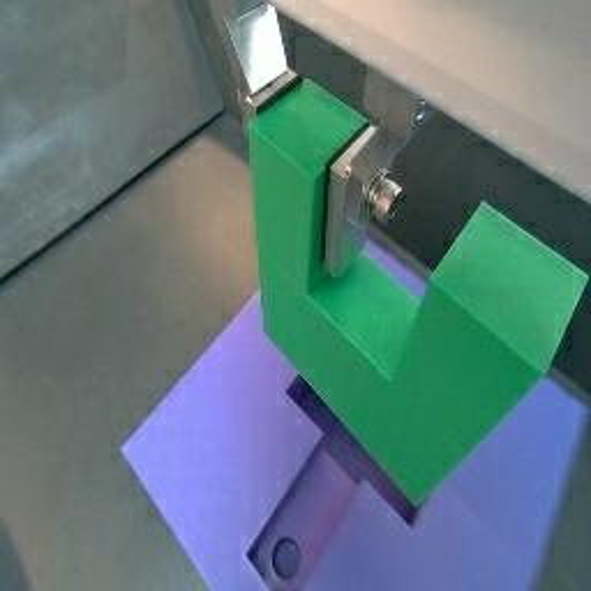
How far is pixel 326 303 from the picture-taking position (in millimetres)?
152

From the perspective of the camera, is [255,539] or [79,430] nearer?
[255,539]

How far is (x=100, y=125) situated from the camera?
0.421 metres

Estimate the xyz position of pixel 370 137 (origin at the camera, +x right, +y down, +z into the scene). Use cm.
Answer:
(2.6, -3.7, 11.4)

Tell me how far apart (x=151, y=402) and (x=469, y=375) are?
0.902 ft

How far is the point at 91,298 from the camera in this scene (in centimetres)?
36.3

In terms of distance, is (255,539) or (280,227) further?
(255,539)

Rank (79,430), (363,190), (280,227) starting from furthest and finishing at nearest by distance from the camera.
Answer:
1. (79,430)
2. (280,227)
3. (363,190)

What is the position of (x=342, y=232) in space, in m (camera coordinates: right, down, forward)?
(0.019, -0.017, 0.129)

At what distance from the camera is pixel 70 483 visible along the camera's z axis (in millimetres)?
283

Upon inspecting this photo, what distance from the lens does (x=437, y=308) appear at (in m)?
0.102

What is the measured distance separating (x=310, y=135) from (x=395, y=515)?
18.2 cm

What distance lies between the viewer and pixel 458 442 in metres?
0.125

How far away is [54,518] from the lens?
272 millimetres

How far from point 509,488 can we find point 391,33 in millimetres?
235

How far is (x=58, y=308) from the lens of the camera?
35.8 centimetres

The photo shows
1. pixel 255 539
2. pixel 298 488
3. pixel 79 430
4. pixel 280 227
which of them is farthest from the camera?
pixel 79 430

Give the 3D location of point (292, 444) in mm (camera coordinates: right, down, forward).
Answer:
(2, 75, 241)

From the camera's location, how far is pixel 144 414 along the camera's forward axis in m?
0.308

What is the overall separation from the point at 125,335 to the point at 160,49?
0.288 m

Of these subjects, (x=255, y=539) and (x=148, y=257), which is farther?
(x=148, y=257)

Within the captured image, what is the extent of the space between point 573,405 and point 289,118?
25.6cm

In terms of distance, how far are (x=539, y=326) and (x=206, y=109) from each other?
1.564ft
